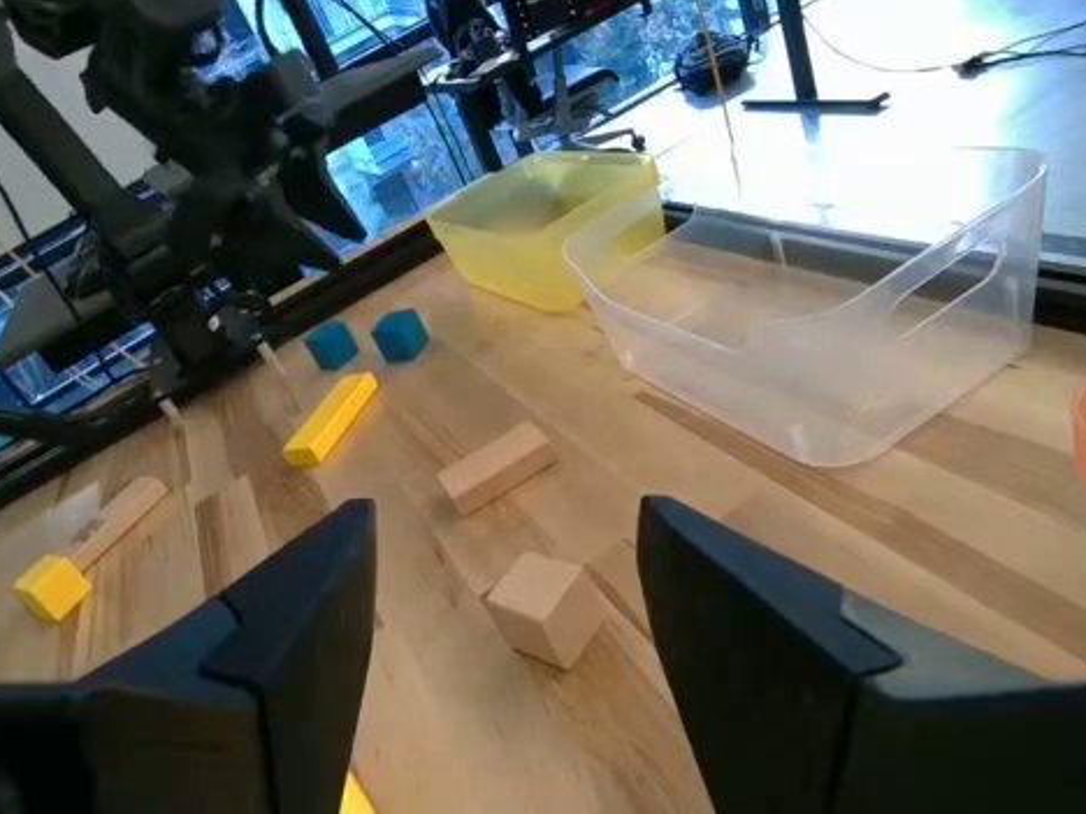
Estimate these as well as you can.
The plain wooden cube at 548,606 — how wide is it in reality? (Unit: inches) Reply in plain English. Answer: A gripper closing on the plain wooden cube at 548,606 needs an opening of about 1.6 in.
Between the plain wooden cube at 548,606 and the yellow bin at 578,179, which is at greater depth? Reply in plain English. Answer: Between the plain wooden cube at 548,606 and the yellow bin at 578,179, the greater distance from the camera belongs to the yellow bin.
